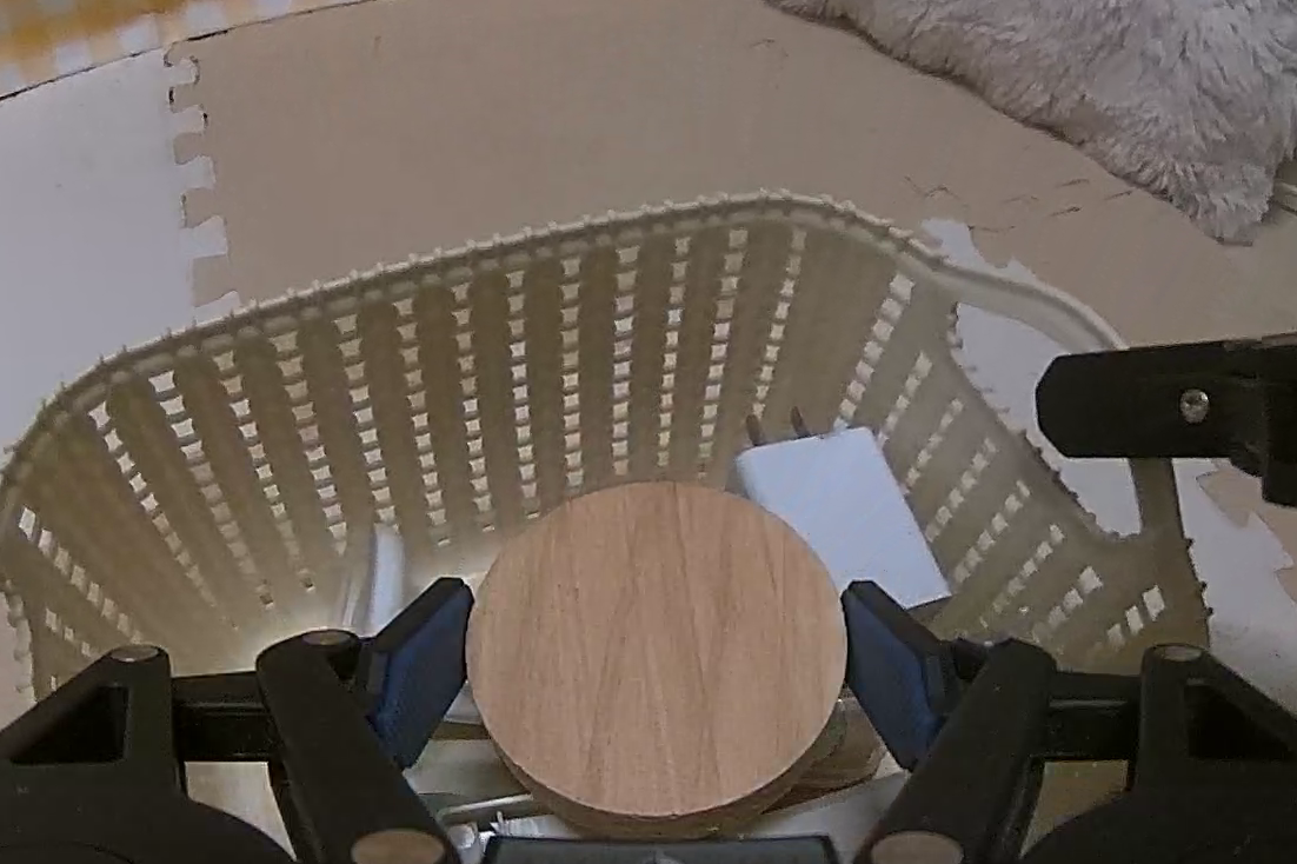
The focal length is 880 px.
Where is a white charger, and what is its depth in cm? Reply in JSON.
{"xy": [837, 500], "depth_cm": 18.8}
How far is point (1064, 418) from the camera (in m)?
0.148
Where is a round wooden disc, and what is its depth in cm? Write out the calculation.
Location: (660, 665)
Opposite edges: (467, 658), (845, 658)
Size in pixels = 845 - 467 = 378 px
True size ~ 6.1 cm
Distance = focal length * true size / size in pixels = 880 * 6.1 / 378 = 14.2 cm
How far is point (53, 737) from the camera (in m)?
0.071
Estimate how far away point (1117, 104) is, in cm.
37.8
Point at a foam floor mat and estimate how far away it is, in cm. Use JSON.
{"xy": [543, 100], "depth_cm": 38.3}
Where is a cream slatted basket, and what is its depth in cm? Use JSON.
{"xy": [472, 383], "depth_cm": 18.7}
